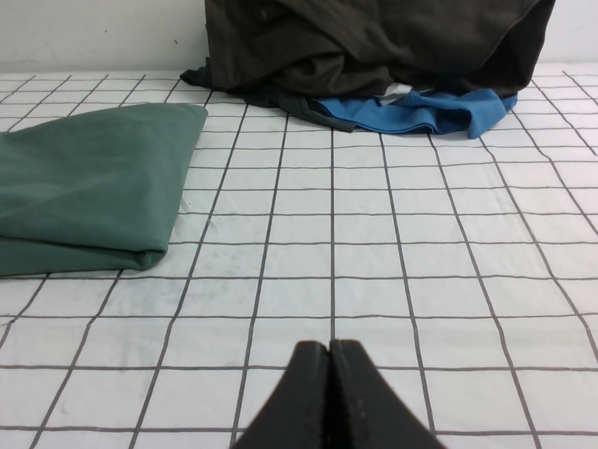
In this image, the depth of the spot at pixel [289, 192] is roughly 47.2 cm.
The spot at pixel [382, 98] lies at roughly 58.9 cm from the camera.
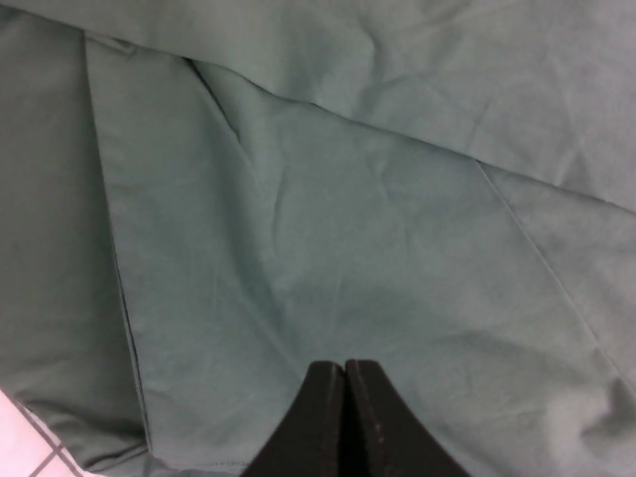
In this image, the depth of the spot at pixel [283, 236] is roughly 29.4 cm.
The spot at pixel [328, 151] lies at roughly 30.2 cm from the camera.
